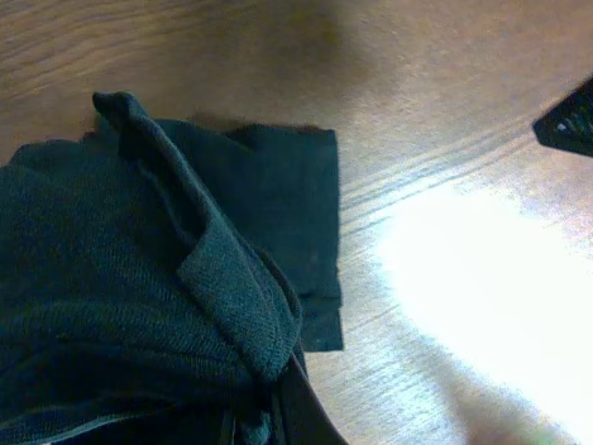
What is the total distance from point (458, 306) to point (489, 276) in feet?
0.123

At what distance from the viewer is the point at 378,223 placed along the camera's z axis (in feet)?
1.026

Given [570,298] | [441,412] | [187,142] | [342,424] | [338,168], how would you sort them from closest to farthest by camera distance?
[187,142]
[338,168]
[342,424]
[441,412]
[570,298]

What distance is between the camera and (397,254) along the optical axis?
0.321 meters

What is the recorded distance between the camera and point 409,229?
32.2 centimetres

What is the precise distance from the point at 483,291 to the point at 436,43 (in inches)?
7.84

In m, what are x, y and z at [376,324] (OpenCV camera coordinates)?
(0.060, 0.077, 0.320)

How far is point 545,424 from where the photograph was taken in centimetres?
38.6

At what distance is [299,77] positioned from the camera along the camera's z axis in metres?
0.283

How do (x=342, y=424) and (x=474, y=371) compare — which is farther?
(x=474, y=371)

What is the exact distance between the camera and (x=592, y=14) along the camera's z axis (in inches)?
14.26

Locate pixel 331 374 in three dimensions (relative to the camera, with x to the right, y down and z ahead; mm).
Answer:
(26, 114, 311)

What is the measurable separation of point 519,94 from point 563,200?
0.100m

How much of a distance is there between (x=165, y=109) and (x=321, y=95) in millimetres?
108

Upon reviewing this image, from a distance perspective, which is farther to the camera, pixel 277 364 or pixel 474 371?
pixel 474 371

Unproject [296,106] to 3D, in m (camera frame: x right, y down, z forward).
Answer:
(-0.001, -0.080, 0.284)

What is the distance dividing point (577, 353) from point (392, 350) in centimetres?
18.9

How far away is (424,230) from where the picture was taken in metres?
0.326

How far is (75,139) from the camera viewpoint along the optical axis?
0.240m

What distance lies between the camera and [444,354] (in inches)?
13.51

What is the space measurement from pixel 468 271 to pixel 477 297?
0.080 feet

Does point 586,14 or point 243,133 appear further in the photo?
point 586,14

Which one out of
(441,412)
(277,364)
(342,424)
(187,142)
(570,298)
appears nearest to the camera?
(277,364)
